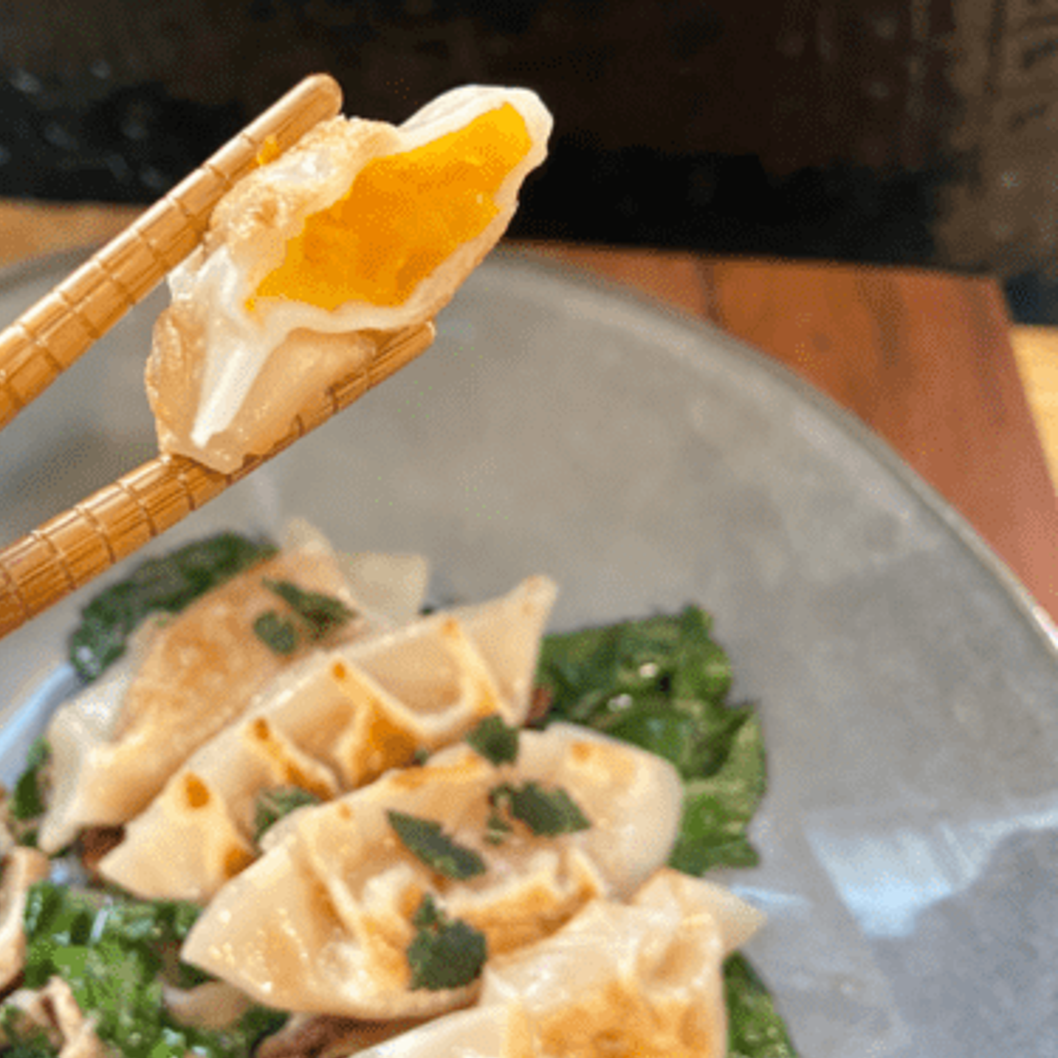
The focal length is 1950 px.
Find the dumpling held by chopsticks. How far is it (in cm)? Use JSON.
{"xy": [331, 263], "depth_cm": 20.2}
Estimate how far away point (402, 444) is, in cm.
31.0
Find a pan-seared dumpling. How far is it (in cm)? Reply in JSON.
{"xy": [441, 861], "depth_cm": 26.8}
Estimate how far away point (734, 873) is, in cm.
28.3
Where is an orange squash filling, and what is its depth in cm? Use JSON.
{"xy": [402, 218], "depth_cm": 20.1}
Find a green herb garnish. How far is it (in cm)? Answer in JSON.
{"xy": [444, 949], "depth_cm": 26.1}
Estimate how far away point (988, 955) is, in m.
0.257
